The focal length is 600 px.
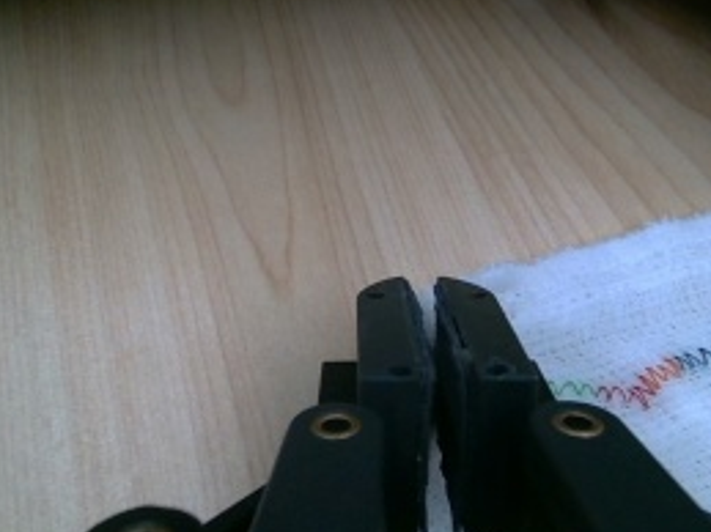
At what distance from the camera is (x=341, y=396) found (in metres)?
0.082

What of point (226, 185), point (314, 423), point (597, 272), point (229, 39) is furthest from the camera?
point (229, 39)

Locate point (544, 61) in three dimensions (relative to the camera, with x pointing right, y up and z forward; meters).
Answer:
(0.051, 0.054, 0.159)

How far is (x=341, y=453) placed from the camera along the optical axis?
0.063 meters

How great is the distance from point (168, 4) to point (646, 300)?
0.134 metres

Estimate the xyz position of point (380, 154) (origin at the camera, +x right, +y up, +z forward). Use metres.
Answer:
(0.006, 0.026, 0.139)

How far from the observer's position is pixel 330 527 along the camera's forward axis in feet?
0.176

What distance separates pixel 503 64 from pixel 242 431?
11.3 centimetres

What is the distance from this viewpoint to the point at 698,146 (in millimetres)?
150

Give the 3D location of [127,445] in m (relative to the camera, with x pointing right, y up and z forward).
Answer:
(-0.040, -0.031, 0.104)

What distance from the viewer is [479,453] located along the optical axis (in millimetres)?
73

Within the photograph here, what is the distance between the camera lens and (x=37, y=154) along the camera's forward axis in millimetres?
130

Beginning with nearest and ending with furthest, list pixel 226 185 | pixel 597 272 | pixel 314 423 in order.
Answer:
pixel 314 423, pixel 597 272, pixel 226 185

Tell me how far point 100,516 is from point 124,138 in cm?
7.9

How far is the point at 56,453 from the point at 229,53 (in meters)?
0.099

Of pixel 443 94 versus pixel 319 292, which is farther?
pixel 443 94

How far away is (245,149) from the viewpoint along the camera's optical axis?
136mm

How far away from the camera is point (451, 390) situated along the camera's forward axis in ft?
0.265

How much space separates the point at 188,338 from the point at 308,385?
0.025 meters

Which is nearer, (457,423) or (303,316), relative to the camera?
(457,423)

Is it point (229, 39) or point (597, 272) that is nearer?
point (597, 272)

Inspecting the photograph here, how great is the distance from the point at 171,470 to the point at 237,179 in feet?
0.203

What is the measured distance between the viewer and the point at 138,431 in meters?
0.105
